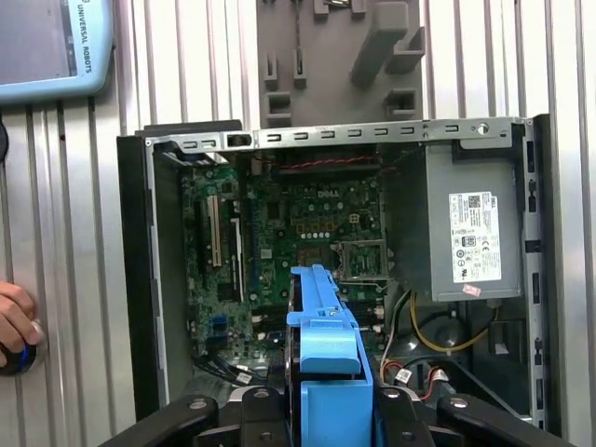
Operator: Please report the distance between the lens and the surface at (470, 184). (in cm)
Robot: about 32.0 cm
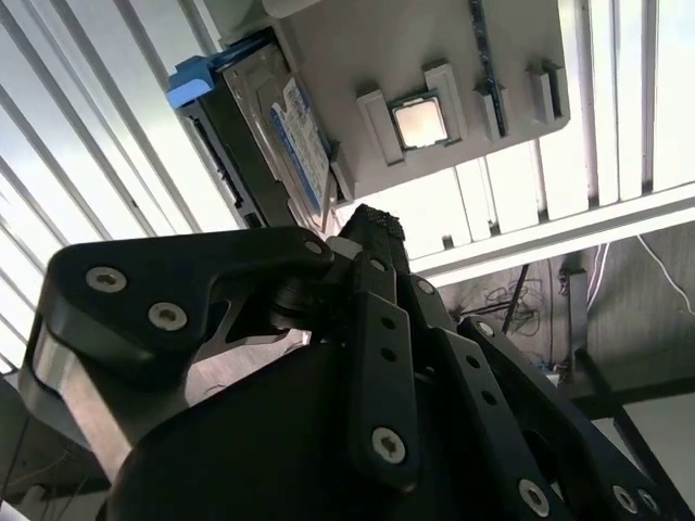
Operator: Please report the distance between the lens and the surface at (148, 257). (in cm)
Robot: about 8.1 cm
